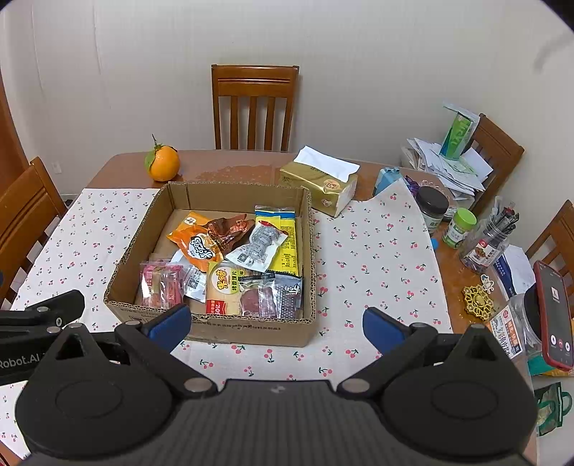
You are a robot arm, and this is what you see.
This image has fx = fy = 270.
Q: Give the depth of the surface at (250, 74) relative to the camera.
Options: 13cm | 50cm | 99cm | 25cm
A: 99cm
Q: what is distance between the surface at (308, 286) and the surface at (162, 29)
Options: 129cm | 79cm
A: 129cm
Q: What is the Euclidean distance between the surface at (176, 124) and the surface at (276, 350)?
Options: 130cm | 259cm
A: 130cm
Q: Depth estimate for the surface at (252, 115), please.
Options: 165cm | 113cm
A: 113cm
